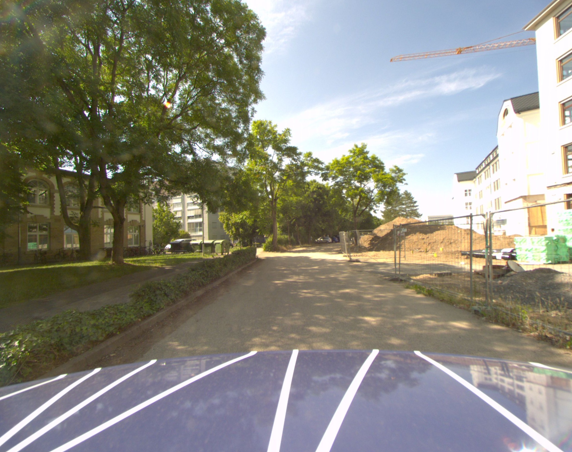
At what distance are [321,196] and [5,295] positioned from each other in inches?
1335

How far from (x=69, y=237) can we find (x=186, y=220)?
35164mm

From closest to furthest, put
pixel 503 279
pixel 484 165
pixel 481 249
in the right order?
pixel 503 279 < pixel 481 249 < pixel 484 165

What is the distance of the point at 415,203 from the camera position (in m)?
75.5

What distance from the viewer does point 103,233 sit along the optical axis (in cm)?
2344

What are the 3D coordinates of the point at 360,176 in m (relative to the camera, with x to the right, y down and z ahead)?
(8.75, -5.70, 27.23)

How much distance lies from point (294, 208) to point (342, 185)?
21.5ft

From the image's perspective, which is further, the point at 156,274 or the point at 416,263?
the point at 416,263

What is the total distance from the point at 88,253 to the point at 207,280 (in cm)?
1502

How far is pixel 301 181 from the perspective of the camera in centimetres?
2425

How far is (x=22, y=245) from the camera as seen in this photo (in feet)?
61.7

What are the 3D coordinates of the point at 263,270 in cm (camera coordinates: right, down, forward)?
(-115, 235, 1247)

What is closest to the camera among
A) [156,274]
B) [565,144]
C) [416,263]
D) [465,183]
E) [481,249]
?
[156,274]

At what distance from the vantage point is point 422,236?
21033 mm

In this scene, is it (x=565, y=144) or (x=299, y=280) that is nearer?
(x=299, y=280)

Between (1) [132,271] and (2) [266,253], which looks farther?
(2) [266,253]

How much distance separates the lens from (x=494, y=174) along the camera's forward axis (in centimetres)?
5012

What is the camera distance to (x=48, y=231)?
20.3m

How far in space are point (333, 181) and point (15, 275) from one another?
2596 centimetres

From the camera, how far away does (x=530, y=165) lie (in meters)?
29.5

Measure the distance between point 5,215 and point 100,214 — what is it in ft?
47.3

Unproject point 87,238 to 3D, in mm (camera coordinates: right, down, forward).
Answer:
(-14011, 910, 17480)

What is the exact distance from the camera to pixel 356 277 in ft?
32.6
